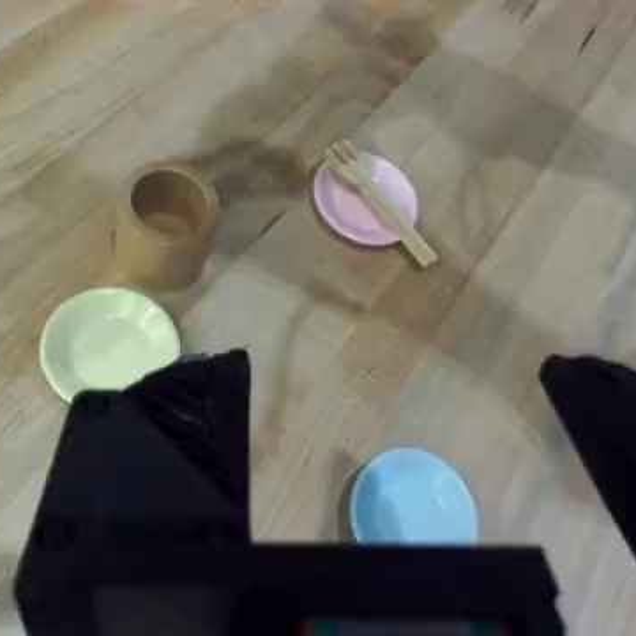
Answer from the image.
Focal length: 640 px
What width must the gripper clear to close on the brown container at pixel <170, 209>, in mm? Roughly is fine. Around 54 mm.
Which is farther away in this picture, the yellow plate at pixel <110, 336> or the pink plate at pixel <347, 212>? The pink plate.
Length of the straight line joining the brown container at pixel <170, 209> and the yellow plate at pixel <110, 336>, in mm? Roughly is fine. Around 88 mm.
